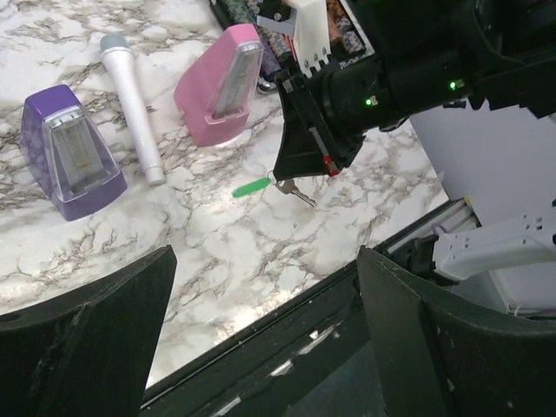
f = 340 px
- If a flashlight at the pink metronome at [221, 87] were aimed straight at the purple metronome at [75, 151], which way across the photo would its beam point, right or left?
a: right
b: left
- b
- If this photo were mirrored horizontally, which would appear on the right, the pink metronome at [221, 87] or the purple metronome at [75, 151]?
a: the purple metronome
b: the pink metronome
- a
